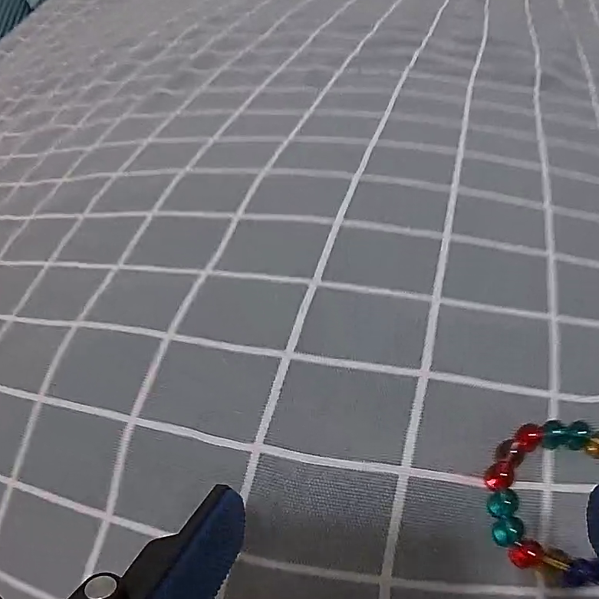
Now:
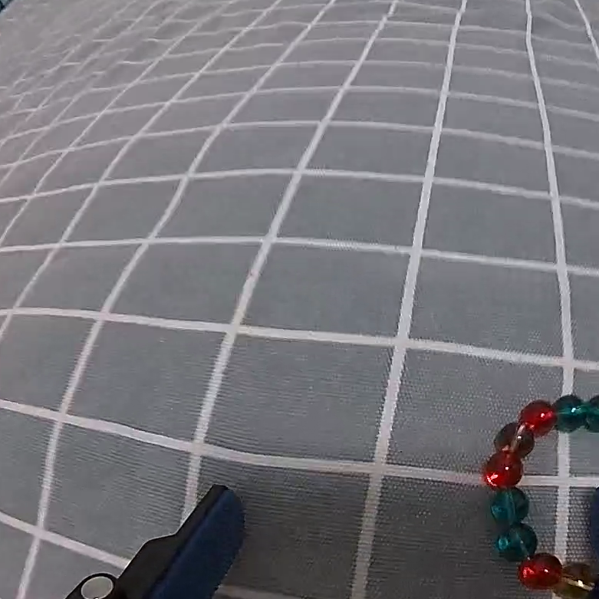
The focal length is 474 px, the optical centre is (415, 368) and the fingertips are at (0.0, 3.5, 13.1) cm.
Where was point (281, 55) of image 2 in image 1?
[314, 101]
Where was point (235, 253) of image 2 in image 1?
[284, 291]
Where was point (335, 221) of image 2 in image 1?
[369, 269]
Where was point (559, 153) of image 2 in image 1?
[557, 212]
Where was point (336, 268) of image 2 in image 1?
[370, 309]
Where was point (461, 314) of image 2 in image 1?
[471, 352]
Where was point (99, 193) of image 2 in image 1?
[153, 222]
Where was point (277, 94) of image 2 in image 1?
[313, 142]
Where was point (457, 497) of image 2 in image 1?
[464, 495]
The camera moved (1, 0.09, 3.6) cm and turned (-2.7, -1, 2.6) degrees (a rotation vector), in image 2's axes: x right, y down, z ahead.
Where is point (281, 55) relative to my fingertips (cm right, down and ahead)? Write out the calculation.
In image 1: (314, 101)
Lens distortion: too large to triangulate
Depth ≈ 23.0 cm
Right of the camera ≈ -8.0 cm
Down from the camera ≈ -18.7 cm
From the fingertips = (right, down, depth) − fingertips = (-8.0, -18.7, 23.0) − (0.0, 3.5, 13.1) = (-8.0, -22.2, 9.9) cm
Is that point where the fingertips would close? no
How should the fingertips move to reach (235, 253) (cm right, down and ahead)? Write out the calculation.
In image 1: (284, 291)
Lens distortion: too large to triangulate
Depth ≈ 15.0 cm
Right of the camera ≈ -6.1 cm
Down from the camera ≈ -3.9 cm
From the fingertips = (right, down, depth) − fingertips = (-6.1, -3.9, 15.0) − (0.0, 3.5, 13.1) = (-6.1, -7.4, 1.9) cm
Is that point where the fingertips would close? no
